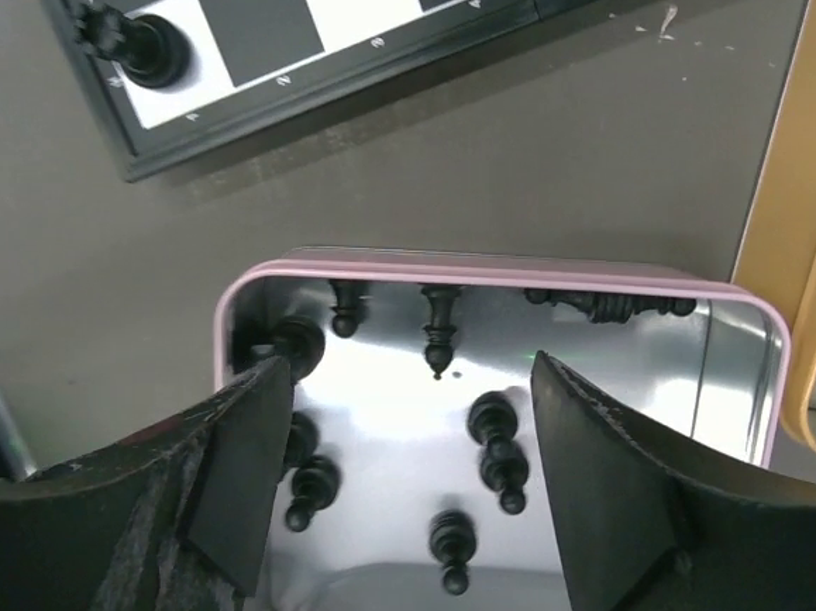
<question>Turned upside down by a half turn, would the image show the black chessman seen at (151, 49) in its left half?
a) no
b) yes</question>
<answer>a</answer>
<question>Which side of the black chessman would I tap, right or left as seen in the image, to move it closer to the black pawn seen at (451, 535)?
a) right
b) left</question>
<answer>b</answer>
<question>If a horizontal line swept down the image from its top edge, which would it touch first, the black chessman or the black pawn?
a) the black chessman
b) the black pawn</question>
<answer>a</answer>
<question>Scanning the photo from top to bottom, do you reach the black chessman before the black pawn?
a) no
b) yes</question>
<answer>b</answer>
